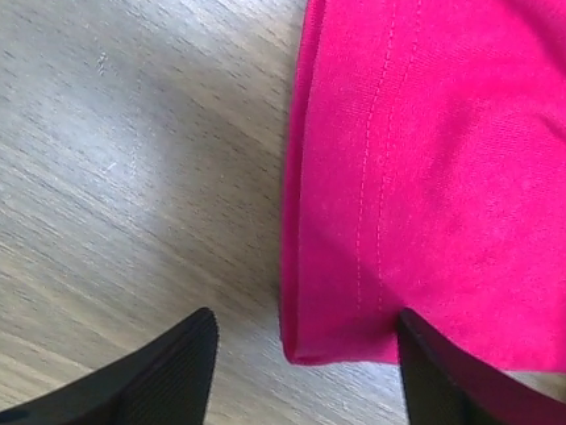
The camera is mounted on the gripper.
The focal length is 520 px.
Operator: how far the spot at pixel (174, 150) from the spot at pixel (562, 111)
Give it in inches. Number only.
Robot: 4.1
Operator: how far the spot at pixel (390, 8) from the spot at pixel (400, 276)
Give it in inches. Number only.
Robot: 2.9
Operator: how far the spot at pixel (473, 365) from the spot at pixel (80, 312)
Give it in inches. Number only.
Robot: 4.4
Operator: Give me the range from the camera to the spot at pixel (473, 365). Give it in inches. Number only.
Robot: 3.7
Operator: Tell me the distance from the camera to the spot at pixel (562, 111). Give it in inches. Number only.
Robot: 5.3
